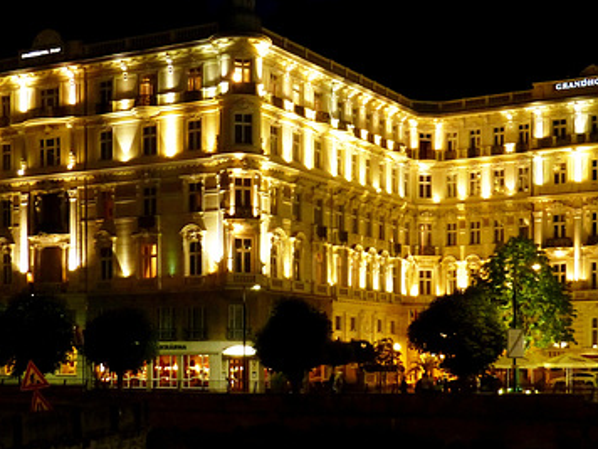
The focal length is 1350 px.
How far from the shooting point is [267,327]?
75.5 metres

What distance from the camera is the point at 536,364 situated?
7550cm

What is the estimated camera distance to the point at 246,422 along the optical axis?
215 feet

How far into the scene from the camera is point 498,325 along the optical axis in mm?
76028

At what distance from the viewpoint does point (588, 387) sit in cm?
7054

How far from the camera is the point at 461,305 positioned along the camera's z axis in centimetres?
7649

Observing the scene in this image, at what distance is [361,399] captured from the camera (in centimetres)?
6294

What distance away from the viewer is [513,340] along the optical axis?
2199 inches
